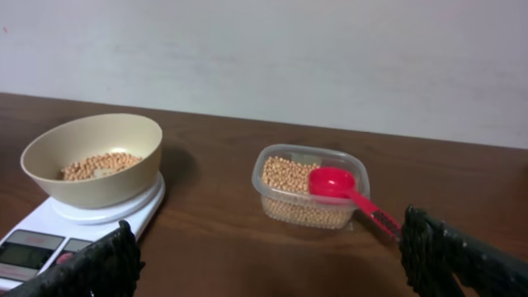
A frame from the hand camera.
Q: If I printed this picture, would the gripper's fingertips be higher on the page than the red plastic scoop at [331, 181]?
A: no
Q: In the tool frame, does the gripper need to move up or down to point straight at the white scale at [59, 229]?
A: down
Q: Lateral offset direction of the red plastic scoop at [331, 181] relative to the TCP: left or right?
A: right
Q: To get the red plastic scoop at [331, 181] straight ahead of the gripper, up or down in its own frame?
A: down
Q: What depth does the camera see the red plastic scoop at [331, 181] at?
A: 37.8 centimetres
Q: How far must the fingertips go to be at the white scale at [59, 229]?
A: 35.6 centimetres
